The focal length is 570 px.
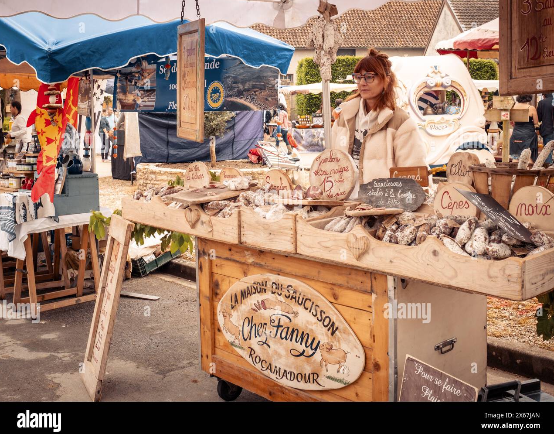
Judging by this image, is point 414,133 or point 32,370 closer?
point 414,133

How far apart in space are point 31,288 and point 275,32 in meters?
30.1

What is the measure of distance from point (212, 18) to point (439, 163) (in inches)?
256

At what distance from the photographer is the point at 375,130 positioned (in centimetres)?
356

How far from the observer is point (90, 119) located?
6.29 m

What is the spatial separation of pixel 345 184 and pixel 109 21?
13.2ft

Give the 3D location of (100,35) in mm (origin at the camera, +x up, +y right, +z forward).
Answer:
(1702, -1653, 5353)

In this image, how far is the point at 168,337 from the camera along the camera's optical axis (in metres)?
4.77

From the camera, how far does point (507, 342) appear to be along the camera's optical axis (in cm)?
392

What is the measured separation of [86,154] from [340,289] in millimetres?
4256

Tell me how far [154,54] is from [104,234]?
228 cm

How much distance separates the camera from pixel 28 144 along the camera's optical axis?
5927 millimetres

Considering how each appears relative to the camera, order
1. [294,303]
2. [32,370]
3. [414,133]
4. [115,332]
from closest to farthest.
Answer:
[294,303], [414,133], [32,370], [115,332]

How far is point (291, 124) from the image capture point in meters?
19.7

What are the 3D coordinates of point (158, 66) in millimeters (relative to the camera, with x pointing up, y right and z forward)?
(1764, -1396, 6688)

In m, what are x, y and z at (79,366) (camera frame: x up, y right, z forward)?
(-1.08, -1.43, 4.13)

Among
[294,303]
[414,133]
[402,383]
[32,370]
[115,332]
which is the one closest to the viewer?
[402,383]

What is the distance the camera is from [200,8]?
5210 millimetres

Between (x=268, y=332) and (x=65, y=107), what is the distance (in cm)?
363

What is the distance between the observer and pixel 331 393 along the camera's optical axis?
8.87ft

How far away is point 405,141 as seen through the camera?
3509mm

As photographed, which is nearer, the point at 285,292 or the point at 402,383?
the point at 402,383

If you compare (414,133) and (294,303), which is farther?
(414,133)
